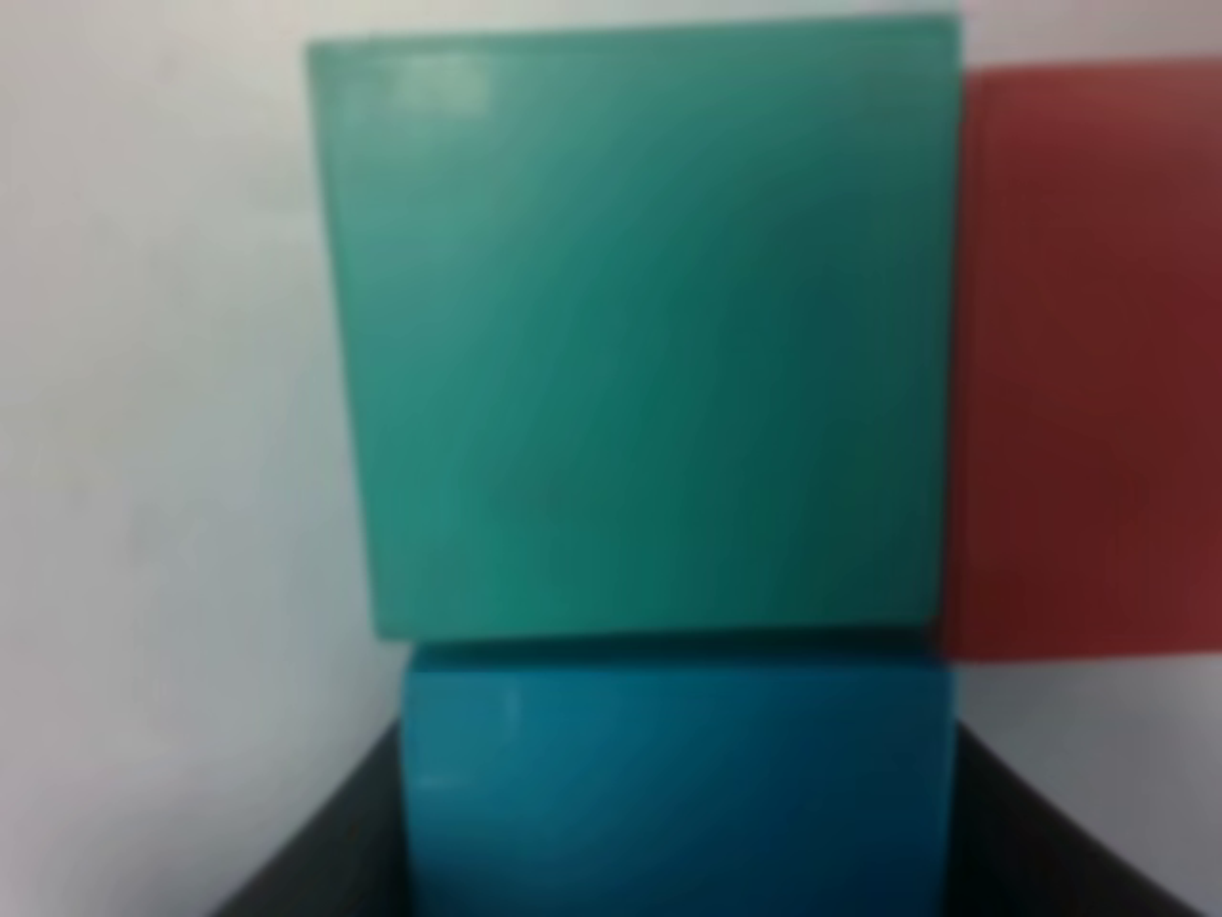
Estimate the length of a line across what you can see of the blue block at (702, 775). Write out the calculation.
Physical size ~ 4.2 cm
Endpoints: (403, 775), (951, 775)
Apparent size = 951 - 403 = 548 px
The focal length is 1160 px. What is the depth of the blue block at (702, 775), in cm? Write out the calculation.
Distance from the camera = focal length * physical size / apparent size = 1160 * 4.2 / 548 = 8.9 cm
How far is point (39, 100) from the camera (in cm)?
10.8
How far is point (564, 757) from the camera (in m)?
0.087
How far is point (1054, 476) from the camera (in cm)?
7.9
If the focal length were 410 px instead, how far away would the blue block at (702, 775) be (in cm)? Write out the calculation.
Distance from the camera = focal length * physical size / apparent size = 410 * 4.2 / 548 = 3.1 cm
